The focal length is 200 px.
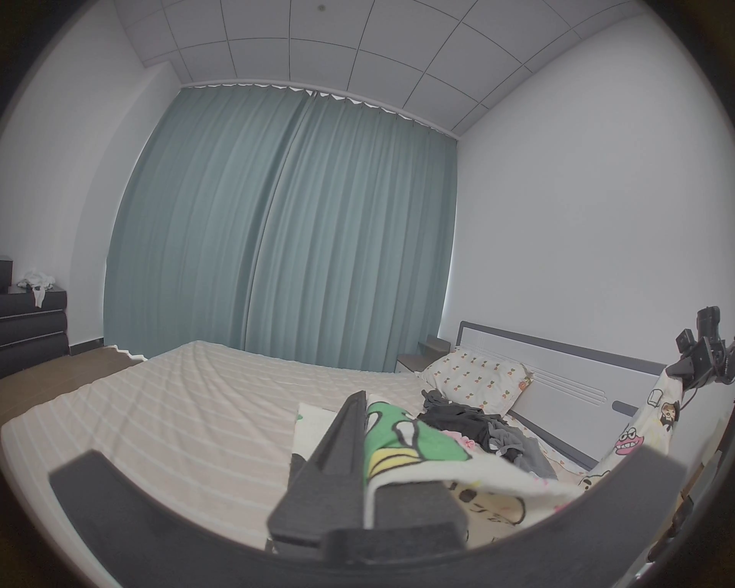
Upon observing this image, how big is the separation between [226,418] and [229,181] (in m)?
1.68

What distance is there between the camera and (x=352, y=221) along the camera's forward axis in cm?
158.2

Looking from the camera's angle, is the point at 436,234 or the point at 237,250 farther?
the point at 436,234

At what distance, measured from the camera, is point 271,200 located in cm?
140.0

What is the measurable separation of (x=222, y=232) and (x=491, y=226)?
82.01 inches

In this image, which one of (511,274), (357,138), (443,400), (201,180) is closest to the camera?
(443,400)

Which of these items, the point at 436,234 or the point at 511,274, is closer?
the point at 511,274

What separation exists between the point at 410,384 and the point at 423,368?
37.2cm

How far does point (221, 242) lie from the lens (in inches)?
51.40

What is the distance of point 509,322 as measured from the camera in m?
1.07

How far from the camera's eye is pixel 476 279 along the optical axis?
1.45m

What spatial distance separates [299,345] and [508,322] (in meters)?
1.49

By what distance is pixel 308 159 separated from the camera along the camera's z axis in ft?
4.82

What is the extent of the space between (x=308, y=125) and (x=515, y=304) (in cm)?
221.3

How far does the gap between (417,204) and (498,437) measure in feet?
5.97

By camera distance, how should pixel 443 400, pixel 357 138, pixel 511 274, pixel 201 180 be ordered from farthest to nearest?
pixel 357 138 → pixel 201 180 → pixel 511 274 → pixel 443 400

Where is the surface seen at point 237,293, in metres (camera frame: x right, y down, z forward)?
(-0.969, 0.002, 1.340)

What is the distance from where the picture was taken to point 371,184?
5.318 ft

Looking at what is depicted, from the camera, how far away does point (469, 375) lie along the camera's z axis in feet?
3.48

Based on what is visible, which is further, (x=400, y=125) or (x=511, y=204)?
(x=400, y=125)

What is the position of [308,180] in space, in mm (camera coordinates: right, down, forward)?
(-482, -941, 1478)

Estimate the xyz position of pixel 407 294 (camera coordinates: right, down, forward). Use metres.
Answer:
(0.364, 0.006, 1.759)

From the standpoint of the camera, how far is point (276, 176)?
4.582 ft
